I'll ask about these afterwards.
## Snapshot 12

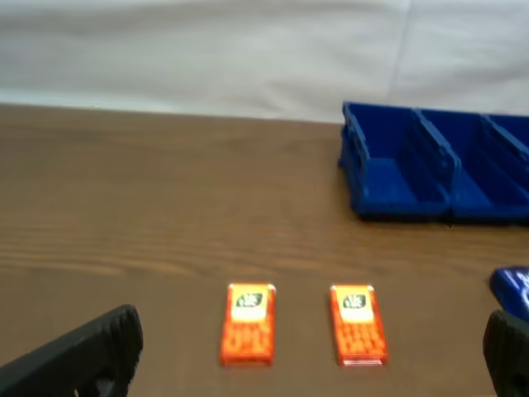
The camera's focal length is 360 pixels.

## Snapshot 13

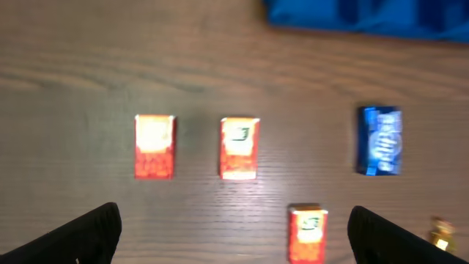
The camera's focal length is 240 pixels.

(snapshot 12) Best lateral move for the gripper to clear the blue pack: left.
